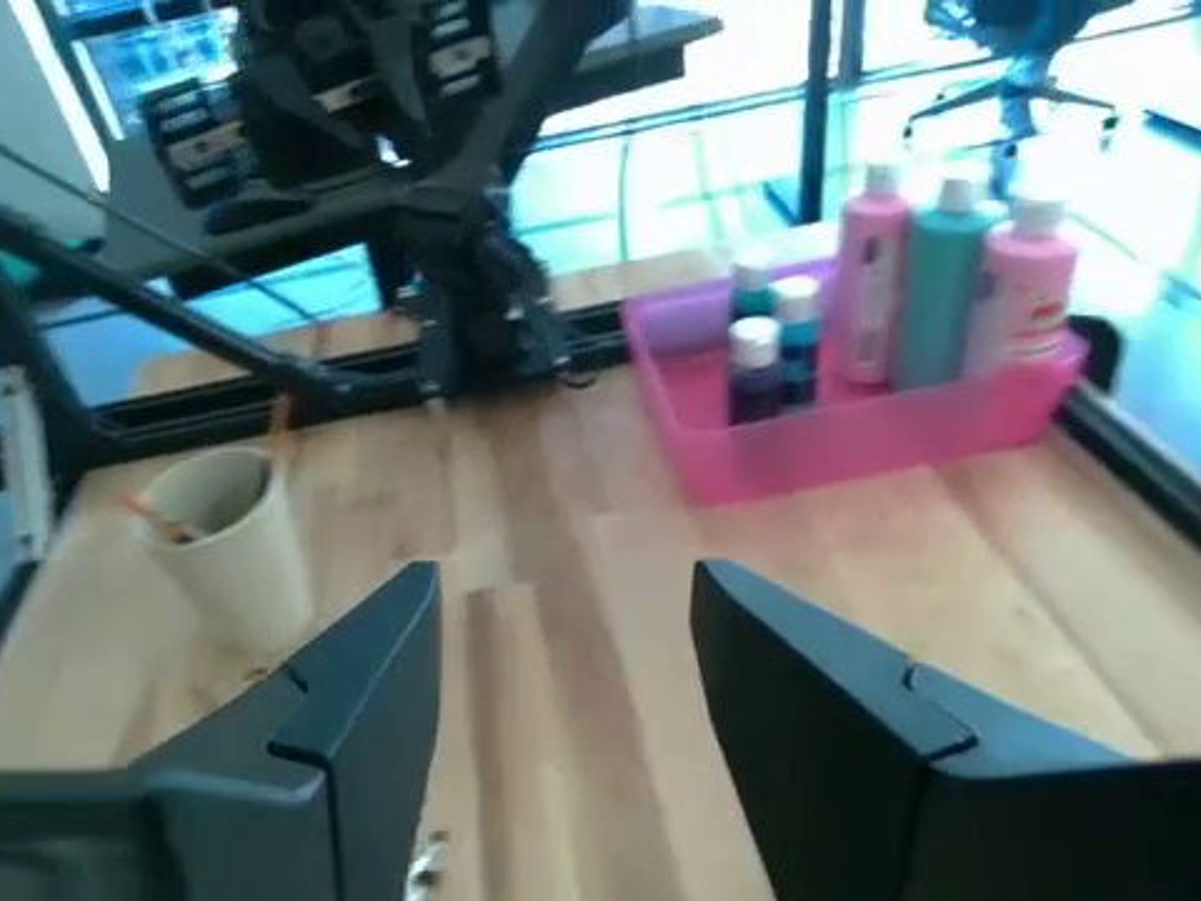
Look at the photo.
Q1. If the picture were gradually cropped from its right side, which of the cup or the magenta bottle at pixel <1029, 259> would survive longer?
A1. the cup

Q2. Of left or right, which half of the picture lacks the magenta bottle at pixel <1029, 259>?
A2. left

